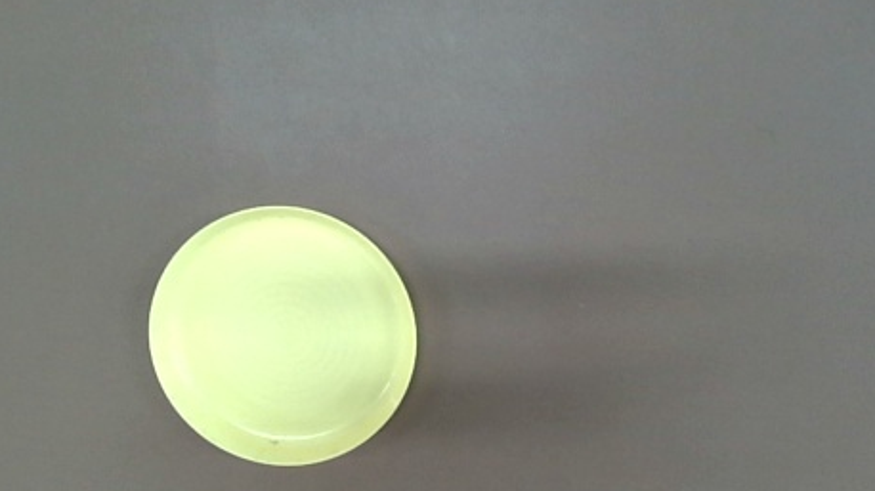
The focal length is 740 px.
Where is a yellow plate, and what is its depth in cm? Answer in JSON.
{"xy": [283, 331], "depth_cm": 52.8}
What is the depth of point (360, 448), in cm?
54.8
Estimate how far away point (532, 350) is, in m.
0.529
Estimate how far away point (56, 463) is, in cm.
55.5
